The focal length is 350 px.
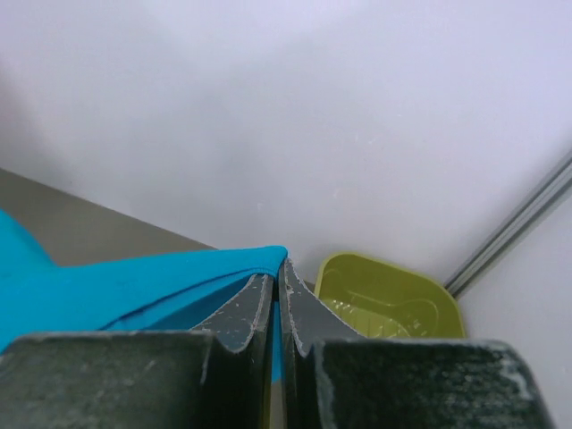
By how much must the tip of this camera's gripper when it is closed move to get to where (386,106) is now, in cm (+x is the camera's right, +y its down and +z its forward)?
(15.6, -18.7, 37.9)

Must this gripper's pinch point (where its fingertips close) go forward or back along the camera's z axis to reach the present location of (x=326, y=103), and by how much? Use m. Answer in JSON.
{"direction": "forward", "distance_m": 0.397}

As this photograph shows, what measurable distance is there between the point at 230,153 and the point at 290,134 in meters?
0.12

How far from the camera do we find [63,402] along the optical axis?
0.098 ft

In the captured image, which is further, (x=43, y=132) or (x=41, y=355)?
(x=43, y=132)

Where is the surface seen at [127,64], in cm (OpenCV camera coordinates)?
(-26.6, -25.6, 58.2)

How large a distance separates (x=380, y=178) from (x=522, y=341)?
0.33 meters

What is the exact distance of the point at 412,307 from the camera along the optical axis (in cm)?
73.4

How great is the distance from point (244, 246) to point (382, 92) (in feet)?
1.45

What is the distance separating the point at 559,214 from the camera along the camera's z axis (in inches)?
20.53

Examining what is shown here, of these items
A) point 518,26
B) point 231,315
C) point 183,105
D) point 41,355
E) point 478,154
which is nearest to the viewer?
point 41,355

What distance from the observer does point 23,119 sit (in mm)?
709

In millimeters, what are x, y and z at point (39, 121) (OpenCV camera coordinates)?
(-501, -194, 704)

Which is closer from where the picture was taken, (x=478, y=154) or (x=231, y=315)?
(x=231, y=315)

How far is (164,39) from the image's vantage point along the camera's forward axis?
0.54m

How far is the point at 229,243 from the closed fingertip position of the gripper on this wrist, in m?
0.67

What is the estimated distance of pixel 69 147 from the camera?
0.73 metres

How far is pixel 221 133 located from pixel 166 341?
62.1 centimetres

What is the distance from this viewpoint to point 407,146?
559mm

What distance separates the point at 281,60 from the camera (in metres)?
0.52

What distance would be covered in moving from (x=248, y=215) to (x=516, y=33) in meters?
0.53

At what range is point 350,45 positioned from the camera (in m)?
0.49

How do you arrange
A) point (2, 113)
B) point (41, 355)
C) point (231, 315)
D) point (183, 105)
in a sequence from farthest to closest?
1. point (2, 113)
2. point (183, 105)
3. point (231, 315)
4. point (41, 355)

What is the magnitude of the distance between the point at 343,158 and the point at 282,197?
148 mm

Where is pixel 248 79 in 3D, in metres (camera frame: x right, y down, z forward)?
(-0.060, -0.217, 0.552)

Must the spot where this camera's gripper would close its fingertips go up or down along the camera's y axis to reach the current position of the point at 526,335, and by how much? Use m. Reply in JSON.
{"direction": "down", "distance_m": 0.153}

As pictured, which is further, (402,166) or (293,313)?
(402,166)
